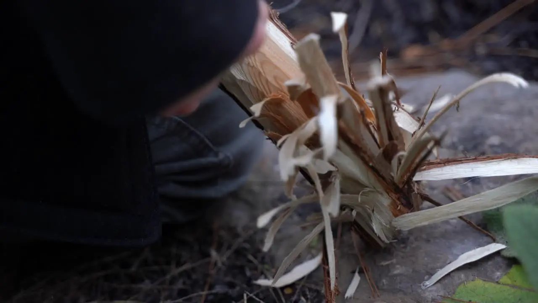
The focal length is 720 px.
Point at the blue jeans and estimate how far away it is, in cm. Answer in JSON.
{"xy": [202, 154], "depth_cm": 48.7}
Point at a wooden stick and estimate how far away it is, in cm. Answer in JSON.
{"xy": [264, 68], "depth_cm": 40.3}
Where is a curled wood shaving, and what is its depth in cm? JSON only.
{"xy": [464, 261], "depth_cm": 40.9}
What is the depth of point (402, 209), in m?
0.413
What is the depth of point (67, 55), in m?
0.312
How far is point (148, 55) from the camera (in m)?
0.309
